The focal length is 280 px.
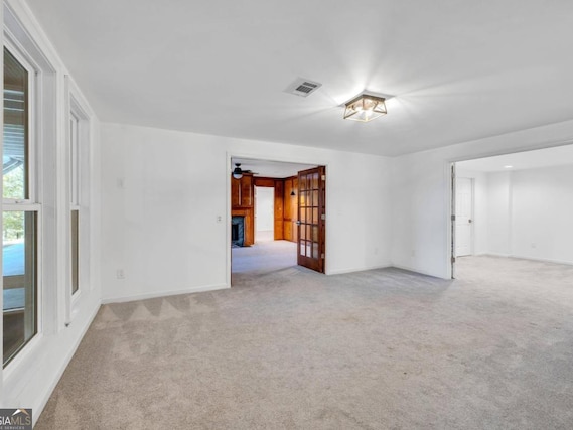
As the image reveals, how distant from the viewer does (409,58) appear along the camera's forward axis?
200 cm

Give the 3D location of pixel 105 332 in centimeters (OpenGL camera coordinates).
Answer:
(-176, -114, -275)

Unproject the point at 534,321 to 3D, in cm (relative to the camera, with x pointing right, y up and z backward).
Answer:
(268, -115, -300)

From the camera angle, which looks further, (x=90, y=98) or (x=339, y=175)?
(x=339, y=175)

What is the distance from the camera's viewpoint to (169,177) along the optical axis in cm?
392

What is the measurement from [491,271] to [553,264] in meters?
2.00

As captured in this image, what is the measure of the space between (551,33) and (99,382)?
3747 millimetres

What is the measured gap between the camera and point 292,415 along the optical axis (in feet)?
5.48

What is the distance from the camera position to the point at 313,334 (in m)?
2.73

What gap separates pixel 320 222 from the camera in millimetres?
5242

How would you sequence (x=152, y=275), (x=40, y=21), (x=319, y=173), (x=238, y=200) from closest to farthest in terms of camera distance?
(x=40, y=21)
(x=152, y=275)
(x=319, y=173)
(x=238, y=200)

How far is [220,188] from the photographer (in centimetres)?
422

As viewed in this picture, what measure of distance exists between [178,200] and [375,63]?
9.94 ft

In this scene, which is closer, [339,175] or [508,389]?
[508,389]

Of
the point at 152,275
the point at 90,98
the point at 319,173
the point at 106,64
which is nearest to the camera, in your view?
the point at 106,64

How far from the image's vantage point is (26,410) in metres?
1.51

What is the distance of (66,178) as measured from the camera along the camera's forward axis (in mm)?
2155

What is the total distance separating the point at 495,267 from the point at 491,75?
16.5ft

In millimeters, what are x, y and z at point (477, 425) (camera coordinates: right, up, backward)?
(1090, -1199, -1584)

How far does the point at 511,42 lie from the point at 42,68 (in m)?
3.12

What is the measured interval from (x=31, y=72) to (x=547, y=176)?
9193 mm

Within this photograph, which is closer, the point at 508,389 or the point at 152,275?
the point at 508,389

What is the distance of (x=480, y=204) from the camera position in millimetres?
7505
